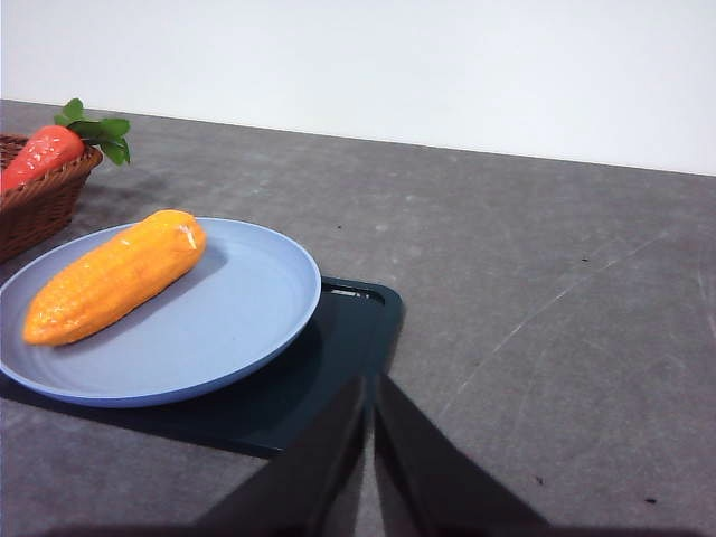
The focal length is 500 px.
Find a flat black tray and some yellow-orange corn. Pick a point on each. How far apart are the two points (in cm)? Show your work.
Flat black tray: at (337, 358), depth: about 32.0 cm
Yellow-orange corn: at (115, 276), depth: about 31.3 cm
Difference in the image plane: about 14.6 cm
Depth difference = 32.0 - 31.3 = 0.7 cm
Straight-line distance = sqrt(difference in the image plane^2 + depth difference^2) = sqrt(14.6^2 + 0.7^2) = 14.6 cm
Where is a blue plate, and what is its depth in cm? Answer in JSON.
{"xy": [236, 324], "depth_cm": 33.7}
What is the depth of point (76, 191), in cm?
44.9
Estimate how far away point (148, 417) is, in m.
0.27
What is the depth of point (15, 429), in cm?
26.5
